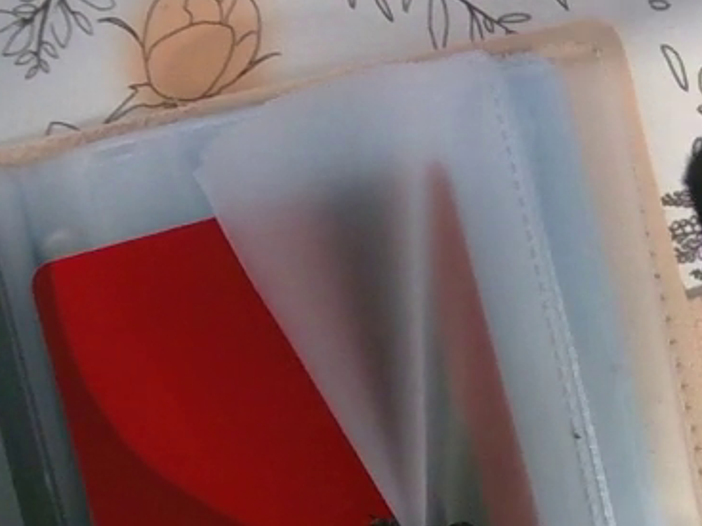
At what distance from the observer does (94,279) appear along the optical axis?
0.107 metres

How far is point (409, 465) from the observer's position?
106 mm

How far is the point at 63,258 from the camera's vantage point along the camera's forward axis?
0.355 feet

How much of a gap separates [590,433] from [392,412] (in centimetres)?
2.8

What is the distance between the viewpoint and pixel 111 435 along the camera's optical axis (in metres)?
0.107

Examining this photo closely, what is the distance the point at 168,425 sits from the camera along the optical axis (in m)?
0.107

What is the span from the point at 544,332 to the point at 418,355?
0.059ft

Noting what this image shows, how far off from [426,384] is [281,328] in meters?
0.020

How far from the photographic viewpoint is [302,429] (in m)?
0.106

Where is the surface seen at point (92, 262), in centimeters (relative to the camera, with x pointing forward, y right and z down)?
(10.7, -3.3, 0.0)

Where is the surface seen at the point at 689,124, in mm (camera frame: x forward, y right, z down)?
(114, 48, -20)

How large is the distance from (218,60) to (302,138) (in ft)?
0.055

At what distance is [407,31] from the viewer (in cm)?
11.5

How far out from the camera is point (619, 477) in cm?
11.1

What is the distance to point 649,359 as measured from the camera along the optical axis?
112 mm

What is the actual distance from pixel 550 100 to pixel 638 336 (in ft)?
0.115

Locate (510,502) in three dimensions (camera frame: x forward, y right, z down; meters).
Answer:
(0.110, 0.022, 0.032)
